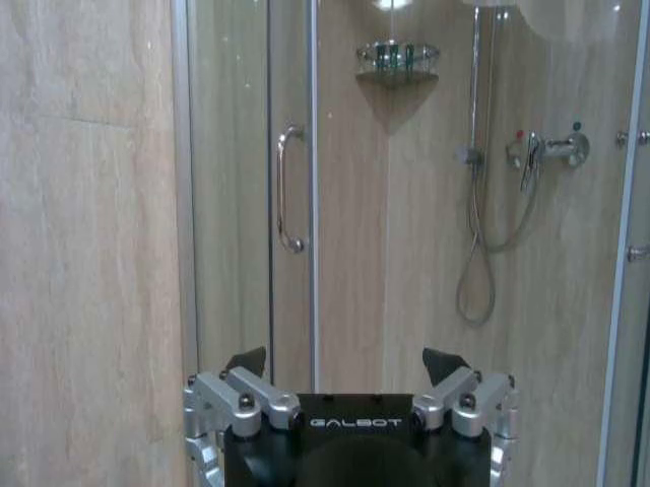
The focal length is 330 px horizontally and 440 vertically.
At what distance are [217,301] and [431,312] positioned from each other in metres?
0.809

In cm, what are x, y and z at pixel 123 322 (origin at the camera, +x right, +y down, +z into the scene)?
(-49.3, 13.3, 78.7)

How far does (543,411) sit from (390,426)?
1.143m

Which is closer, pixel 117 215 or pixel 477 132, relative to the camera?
pixel 117 215

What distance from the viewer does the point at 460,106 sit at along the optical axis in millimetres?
1146

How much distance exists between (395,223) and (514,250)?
464 mm

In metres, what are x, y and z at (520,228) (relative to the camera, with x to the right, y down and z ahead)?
(0.601, -0.046, 1.033)

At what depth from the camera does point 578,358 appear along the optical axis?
94.5 cm

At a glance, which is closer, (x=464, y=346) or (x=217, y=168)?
(x=217, y=168)

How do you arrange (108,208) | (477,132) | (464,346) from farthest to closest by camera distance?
(464,346) → (477,132) → (108,208)

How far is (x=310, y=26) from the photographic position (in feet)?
1.744

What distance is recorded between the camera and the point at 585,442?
3.098 ft

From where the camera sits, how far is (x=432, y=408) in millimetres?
128

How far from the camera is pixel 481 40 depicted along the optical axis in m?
1.055

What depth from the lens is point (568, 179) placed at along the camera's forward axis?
0.933 meters

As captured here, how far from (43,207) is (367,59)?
104.3cm

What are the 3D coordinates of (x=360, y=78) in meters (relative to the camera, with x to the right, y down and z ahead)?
(0.118, -0.484, 1.253)

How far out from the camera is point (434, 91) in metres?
1.227

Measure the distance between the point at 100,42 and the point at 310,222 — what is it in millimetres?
585

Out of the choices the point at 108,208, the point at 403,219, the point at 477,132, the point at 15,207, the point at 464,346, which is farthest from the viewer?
the point at 403,219

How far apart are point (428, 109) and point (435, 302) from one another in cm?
55.3

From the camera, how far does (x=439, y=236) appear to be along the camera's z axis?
124.1cm
